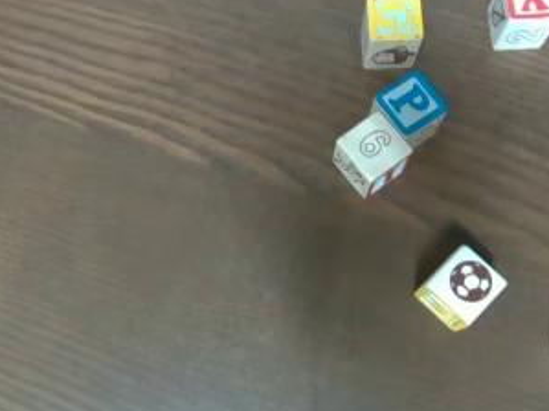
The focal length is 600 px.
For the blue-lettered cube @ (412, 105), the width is 0.036 metres.
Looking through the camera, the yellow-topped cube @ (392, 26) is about 0.334 metres away.
